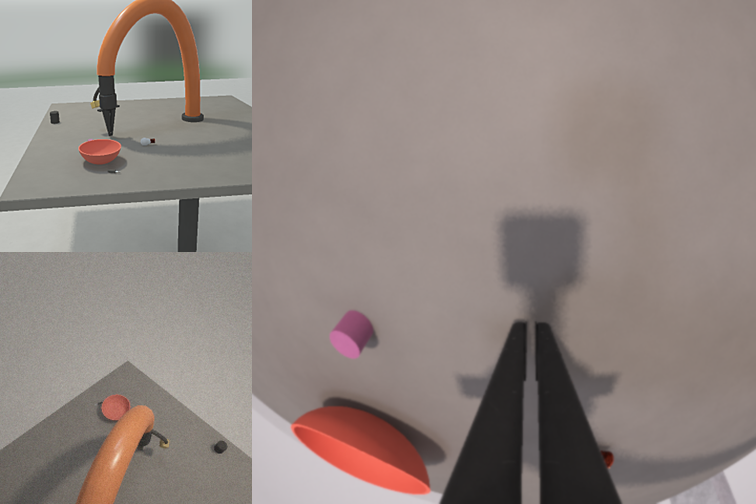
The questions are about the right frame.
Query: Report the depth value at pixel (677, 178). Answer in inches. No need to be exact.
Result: 3
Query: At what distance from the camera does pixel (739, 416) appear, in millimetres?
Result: 171
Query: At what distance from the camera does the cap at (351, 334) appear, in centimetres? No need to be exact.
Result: 11
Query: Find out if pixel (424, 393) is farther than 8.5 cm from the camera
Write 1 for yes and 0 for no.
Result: 1
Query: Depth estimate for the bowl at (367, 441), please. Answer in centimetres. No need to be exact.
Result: 13
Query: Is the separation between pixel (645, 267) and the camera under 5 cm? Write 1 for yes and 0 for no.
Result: 0
